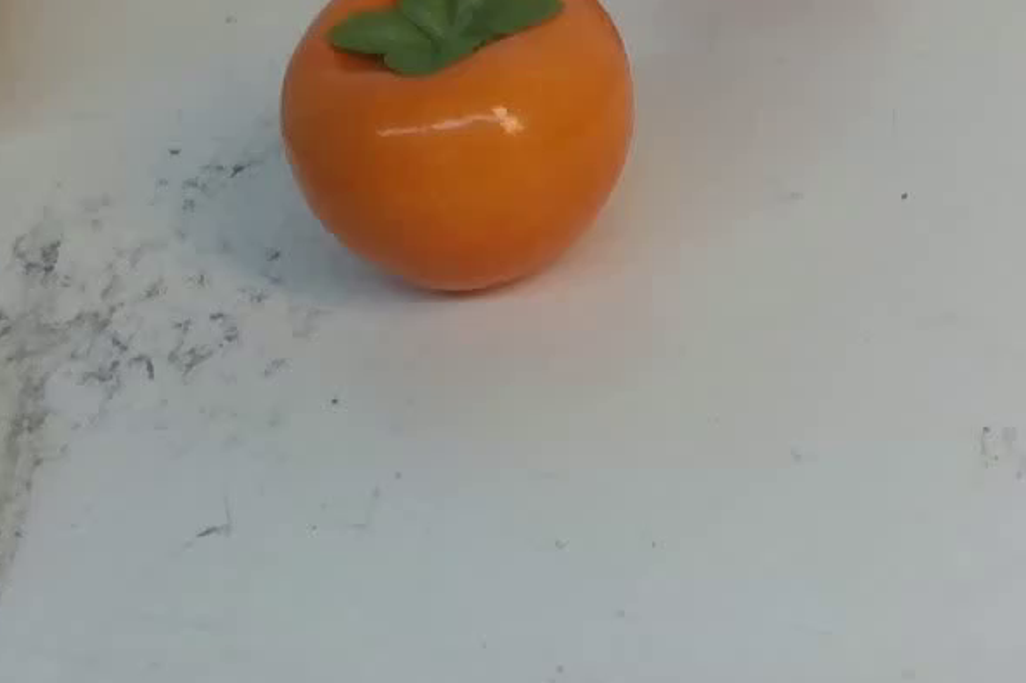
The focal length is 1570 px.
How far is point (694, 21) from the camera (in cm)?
46.8
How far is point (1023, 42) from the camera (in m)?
0.432
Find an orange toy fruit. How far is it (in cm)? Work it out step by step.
Pixel: (457, 76)
Endpoints: (310, 28), (607, 197)
Size in the image = √((607 − 310)² + (197 − 28)²) = 342 px
Actual size ≈ 8.1 cm
Distance = focal length × actual size ÷ size in the image = 1570 × 8.1 ÷ 342 = 37.2 cm
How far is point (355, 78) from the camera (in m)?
0.351
